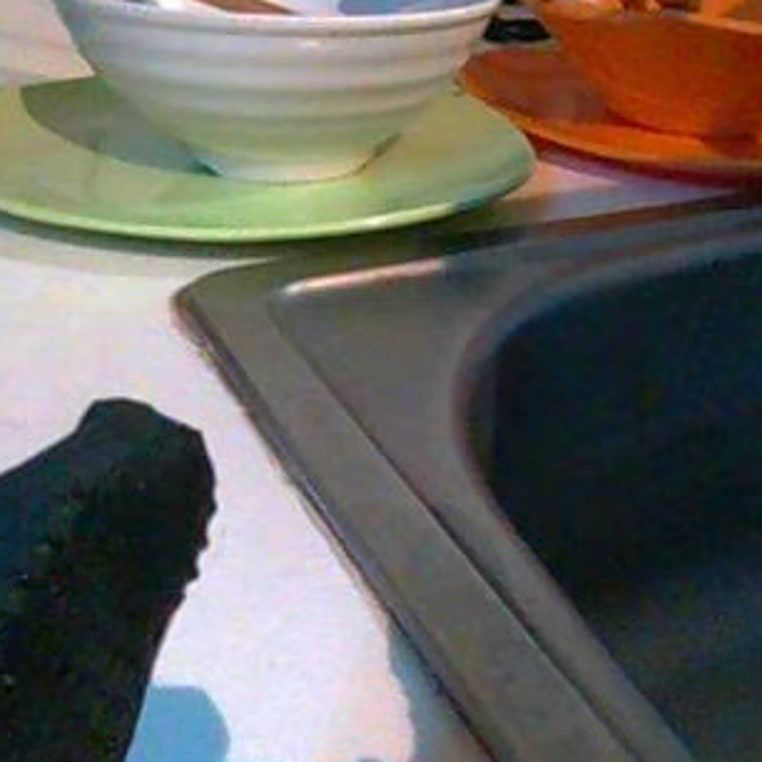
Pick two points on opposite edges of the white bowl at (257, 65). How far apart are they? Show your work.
Actual size ~ 12.3 cm
Edges: (86, 57), (452, 76)
Size in pixels = sqrt((452 - 86)**2 + (76 - 57)**2) = 366 px
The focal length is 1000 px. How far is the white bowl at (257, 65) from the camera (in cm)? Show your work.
Distance = focal length * actual size / size in pixels = 1000 * 12.3 / 366 = 33.6 cm
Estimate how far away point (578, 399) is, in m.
0.336
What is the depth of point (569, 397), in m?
0.333
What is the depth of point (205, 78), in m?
0.324
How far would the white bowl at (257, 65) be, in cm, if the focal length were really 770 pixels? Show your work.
Distance = focal length * actual size / size in pixels = 770 * 12.3 / 366 = 25.9 cm
